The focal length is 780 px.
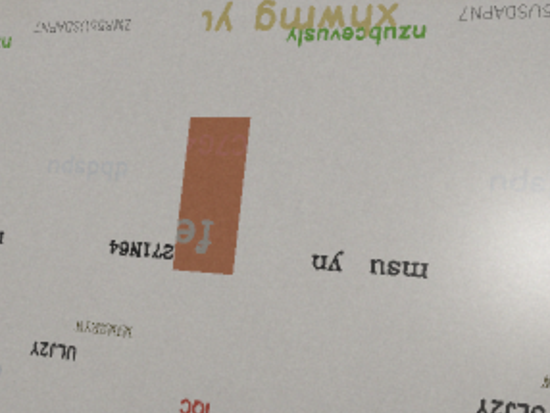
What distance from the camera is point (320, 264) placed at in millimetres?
105

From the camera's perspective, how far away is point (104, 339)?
0.115 m

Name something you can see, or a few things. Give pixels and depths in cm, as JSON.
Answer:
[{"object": "book", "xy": [318, 331], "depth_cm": 10.4}]

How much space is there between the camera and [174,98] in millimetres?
118

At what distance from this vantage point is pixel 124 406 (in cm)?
11.2

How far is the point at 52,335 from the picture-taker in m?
0.119
